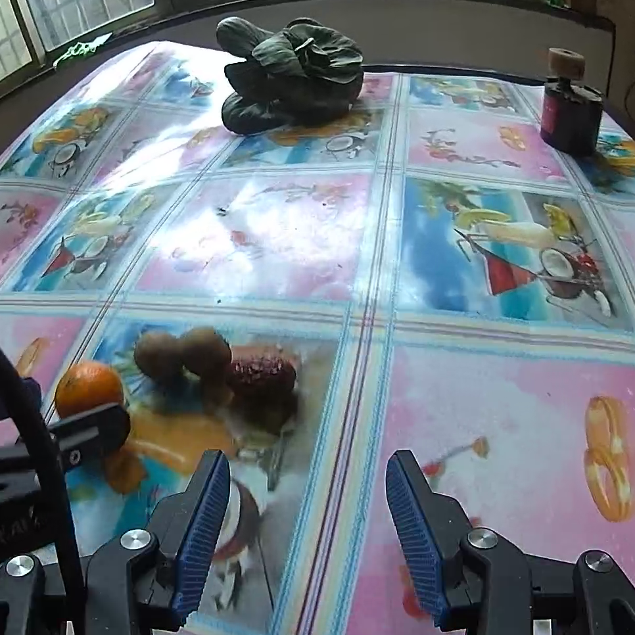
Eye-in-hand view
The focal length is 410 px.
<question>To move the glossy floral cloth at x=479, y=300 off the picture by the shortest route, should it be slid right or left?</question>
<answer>right</answer>
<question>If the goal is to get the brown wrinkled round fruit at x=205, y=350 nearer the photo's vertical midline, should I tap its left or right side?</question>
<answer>left</answer>
